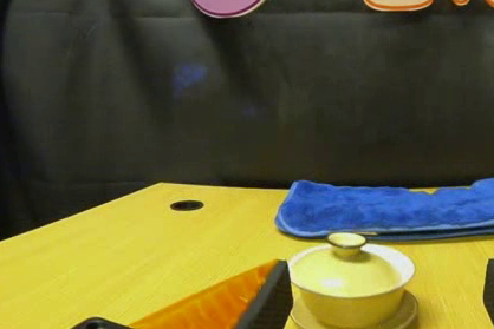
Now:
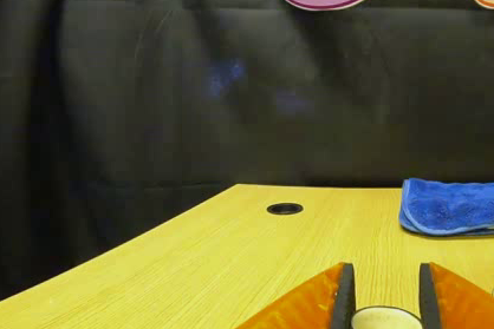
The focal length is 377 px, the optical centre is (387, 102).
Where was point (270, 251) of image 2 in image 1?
[149, 242]
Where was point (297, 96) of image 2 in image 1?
[206, 99]
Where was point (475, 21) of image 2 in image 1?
[373, 24]
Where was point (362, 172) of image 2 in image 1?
[268, 174]
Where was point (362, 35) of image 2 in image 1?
[260, 41]
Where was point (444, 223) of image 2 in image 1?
[309, 225]
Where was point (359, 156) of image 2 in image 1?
[264, 158]
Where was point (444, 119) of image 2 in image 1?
[342, 122]
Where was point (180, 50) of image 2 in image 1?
[105, 57]
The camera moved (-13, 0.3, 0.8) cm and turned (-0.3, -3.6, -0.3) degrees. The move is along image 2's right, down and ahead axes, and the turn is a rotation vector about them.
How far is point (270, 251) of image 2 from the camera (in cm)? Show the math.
Same point in image 1: (149, 242)
Lens distortion: too large to triangulate
Depth ~ 35.5 cm
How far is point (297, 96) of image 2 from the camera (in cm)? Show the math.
Same point in image 1: (206, 99)
Lens distortion: too large to triangulate
Depth ~ 63.5 cm
